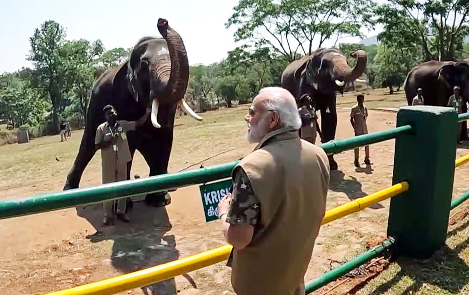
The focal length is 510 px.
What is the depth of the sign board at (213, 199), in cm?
265.2
